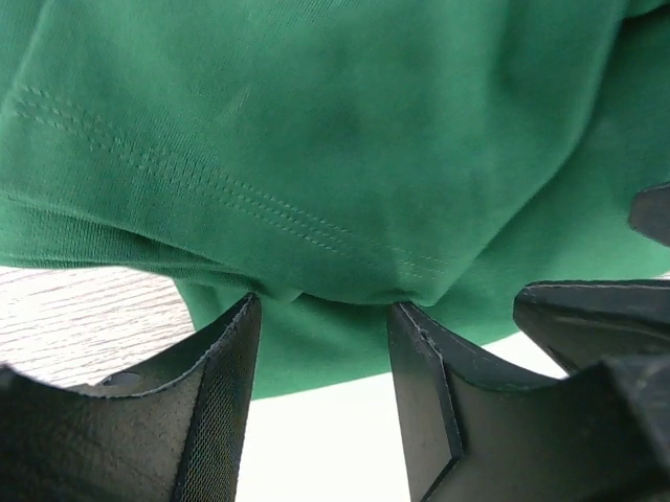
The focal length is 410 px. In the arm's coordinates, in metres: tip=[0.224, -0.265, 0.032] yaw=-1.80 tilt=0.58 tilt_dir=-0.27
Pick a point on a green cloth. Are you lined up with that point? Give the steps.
Green cloth: pixel (340, 159)
Where the gripper would land: (326, 303)
Offset right in the picture ≈ 0.004 m
Offset up in the picture ≈ 0.052 m
Picture right, in the arm's axes = (cos(yaw), sin(yaw)) = (cos(-1.80), sin(-1.80)) = (-0.227, -0.974)
Picture up, in the arm's axes = (-sin(yaw), cos(yaw)) = (0.974, -0.227)
Move = offset right × picture right + offset up × picture up = 0.004 × (-0.227, -0.974) + 0.052 × (0.974, -0.227) = (0.050, -0.016) m
New position = tip + move = (0.224, -0.265) + (0.050, -0.016) = (0.274, -0.281) m
Length of the move = √(0.050² + (-0.016)²) = 0.052 m
Lined up (within 0.02 m)? 0.052 ≥ 0.02, so no
